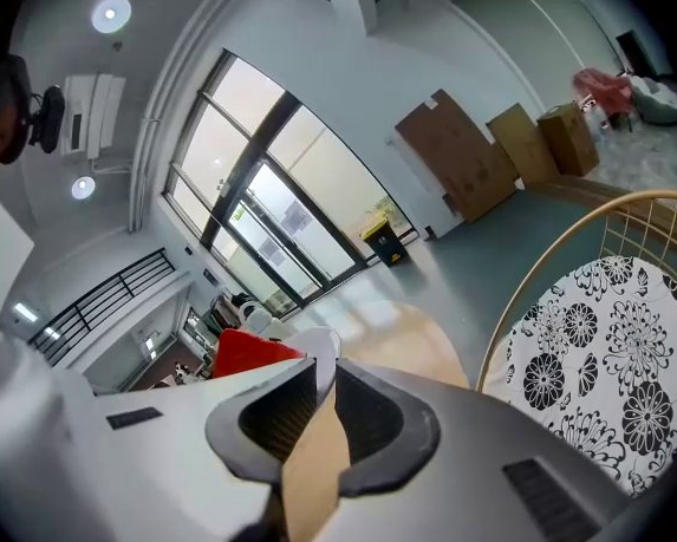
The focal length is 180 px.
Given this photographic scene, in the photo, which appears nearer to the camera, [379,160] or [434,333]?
[434,333]

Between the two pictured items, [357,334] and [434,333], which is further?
[357,334]

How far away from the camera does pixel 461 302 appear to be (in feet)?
3.457

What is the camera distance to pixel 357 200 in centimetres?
231.4

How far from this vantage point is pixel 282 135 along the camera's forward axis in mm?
2085

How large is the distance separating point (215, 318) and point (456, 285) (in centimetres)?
406.0

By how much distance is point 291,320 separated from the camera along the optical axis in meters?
3.387

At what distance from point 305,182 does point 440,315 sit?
2.305 meters

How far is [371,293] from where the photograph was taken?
2.028 metres

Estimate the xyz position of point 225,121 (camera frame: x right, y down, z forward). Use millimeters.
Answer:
(-1767, -2427, 2036)

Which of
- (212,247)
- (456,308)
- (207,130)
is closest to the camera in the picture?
(456,308)

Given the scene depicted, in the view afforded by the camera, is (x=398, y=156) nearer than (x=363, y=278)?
Yes

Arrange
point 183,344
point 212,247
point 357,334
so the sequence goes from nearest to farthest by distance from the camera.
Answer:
1. point 357,334
2. point 212,247
3. point 183,344

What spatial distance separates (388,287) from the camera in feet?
6.153

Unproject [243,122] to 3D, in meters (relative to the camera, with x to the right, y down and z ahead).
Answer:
(-1.386, -2.267, 2.026)

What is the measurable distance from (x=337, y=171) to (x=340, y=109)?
0.777 metres

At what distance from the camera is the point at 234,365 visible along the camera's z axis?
0.121 m

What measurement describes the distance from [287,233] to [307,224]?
392 mm

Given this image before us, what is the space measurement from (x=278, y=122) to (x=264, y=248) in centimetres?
204.1

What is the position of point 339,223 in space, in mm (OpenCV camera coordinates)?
(20, -683, 2537)

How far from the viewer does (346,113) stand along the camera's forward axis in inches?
61.82

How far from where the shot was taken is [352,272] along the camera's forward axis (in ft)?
9.302

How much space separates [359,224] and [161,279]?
182.00 inches
